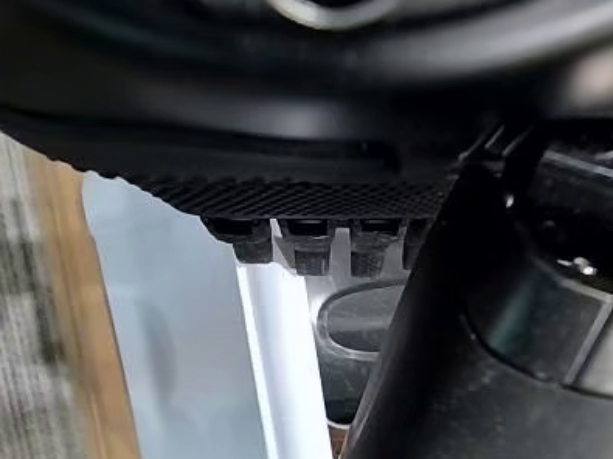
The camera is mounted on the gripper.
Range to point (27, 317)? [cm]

about 51.0 cm

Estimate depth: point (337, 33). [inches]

about 2.3 in

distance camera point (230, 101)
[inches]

about 2.6 in

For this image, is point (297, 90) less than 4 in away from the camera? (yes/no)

yes

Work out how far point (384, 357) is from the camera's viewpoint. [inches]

about 3.7 in

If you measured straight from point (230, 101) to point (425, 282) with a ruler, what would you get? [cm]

about 4.4 cm

